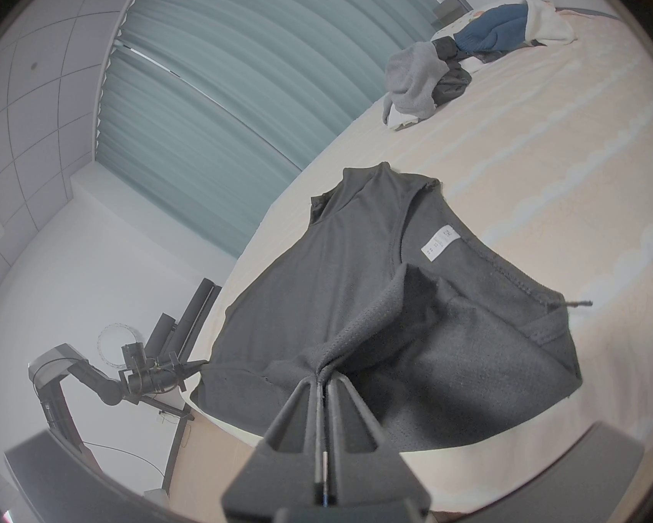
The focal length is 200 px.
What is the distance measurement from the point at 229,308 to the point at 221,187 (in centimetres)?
169.4

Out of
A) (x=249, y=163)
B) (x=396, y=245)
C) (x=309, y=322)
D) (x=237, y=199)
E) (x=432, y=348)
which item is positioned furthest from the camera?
(x=237, y=199)

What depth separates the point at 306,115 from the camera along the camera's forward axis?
130.4 cm

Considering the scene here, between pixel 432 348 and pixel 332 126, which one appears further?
pixel 332 126

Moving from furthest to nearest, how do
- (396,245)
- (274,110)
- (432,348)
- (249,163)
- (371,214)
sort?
(249,163) → (274,110) → (371,214) → (396,245) → (432,348)

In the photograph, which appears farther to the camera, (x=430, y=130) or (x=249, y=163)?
(x=249, y=163)

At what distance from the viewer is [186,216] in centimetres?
206.0

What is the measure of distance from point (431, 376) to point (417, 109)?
1.349ft

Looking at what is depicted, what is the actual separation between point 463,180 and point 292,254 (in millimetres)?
316

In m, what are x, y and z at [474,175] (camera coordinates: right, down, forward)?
(0.144, -0.085, 0.160)

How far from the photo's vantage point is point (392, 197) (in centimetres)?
23.3

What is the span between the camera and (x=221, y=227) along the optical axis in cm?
215.3

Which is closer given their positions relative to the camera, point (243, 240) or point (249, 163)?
point (249, 163)

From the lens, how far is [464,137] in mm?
199

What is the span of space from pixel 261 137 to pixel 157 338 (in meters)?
2.202

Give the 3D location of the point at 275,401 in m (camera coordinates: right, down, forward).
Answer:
(-0.052, 0.144, 0.174)

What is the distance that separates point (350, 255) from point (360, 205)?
9.4 cm

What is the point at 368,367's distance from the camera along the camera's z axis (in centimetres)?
11.8

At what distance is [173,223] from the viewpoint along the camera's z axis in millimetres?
2081

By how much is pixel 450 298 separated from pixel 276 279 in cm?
33.3

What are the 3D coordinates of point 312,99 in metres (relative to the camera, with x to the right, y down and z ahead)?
(-0.095, -1.173, 1.217)

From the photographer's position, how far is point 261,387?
0.203 m

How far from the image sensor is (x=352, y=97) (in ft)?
3.868
